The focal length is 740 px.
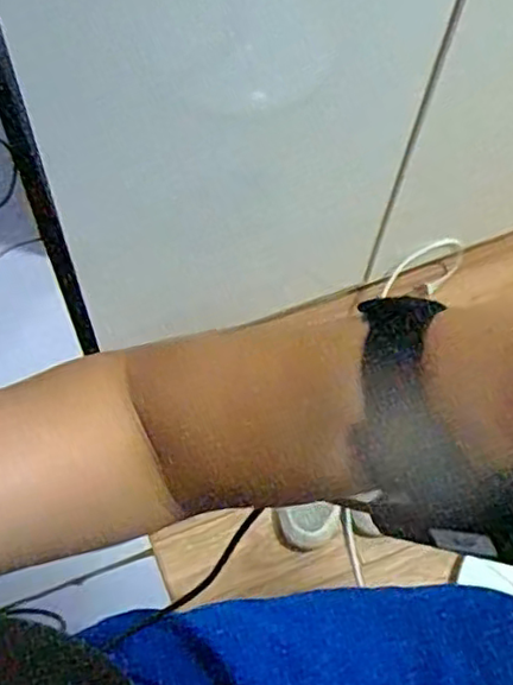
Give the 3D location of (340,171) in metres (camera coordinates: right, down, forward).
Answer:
(0.107, -0.224, 0.991)

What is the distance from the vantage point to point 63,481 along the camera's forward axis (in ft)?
0.957

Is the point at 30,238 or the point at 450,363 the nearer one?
the point at 450,363

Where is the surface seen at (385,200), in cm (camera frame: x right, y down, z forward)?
(17.6, -19.8, 105.6)

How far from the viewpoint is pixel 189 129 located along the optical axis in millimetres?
977

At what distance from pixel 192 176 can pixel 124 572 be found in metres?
0.558

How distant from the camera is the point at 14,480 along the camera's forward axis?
0.280 meters

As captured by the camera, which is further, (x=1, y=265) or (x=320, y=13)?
(x=1, y=265)

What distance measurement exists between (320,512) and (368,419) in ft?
2.752

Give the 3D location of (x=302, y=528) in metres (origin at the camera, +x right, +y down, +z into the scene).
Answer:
(0.063, 0.269, 1.073)

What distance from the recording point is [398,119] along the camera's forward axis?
3.027ft

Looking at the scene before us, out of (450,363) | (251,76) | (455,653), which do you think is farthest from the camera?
(251,76)

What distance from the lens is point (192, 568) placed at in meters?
1.049

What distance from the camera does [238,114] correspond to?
917mm

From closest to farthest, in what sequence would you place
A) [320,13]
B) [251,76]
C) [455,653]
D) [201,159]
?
[455,653]
[320,13]
[251,76]
[201,159]

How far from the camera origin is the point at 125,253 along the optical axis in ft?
3.712

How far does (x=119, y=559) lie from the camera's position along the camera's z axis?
70.9 cm

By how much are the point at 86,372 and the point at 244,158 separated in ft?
2.319

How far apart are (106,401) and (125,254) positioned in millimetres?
850

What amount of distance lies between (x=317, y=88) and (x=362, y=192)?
197mm

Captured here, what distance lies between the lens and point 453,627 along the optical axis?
615 mm

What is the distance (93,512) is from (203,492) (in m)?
0.047
